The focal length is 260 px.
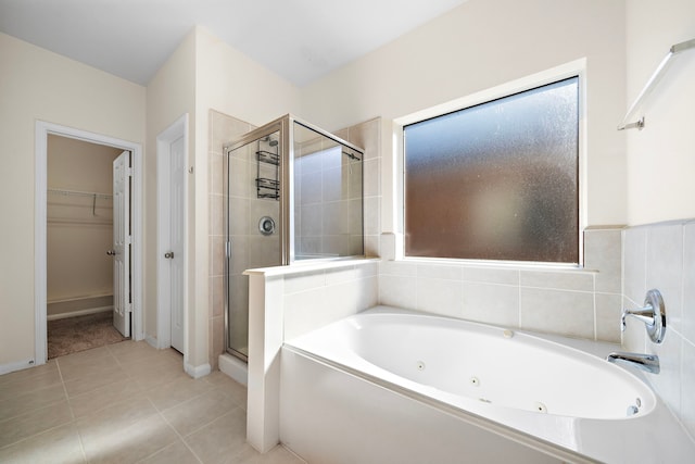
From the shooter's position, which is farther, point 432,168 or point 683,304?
point 432,168

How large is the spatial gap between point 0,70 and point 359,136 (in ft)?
8.99

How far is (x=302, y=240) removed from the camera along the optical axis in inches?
65.8

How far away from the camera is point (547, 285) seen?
144 centimetres

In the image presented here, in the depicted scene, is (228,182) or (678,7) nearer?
(678,7)

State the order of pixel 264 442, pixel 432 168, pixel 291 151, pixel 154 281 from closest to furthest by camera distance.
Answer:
pixel 264 442, pixel 291 151, pixel 432 168, pixel 154 281

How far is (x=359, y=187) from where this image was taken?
7.16 ft

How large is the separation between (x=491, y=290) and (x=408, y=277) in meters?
0.54

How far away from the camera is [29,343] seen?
6.72 feet

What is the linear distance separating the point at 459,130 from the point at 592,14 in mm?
799

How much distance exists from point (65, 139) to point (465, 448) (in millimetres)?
5134

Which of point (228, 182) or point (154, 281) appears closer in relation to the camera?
point (228, 182)

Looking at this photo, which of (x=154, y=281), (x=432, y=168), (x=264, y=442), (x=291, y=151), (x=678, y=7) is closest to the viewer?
(x=678, y=7)

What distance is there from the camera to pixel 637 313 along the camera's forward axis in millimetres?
882

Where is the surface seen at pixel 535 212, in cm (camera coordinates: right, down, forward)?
(113, -12, 158)

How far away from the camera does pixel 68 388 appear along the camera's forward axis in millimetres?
1760

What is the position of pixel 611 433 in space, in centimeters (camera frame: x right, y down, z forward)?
(68, 52, 68)

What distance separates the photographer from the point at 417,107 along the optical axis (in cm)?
192

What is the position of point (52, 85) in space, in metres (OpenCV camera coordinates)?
(-2.45, -1.22, 2.19)

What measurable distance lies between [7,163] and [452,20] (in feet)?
11.2

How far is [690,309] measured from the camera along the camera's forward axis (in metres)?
0.68

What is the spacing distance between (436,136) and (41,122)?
3.15m

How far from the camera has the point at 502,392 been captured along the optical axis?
4.46 feet
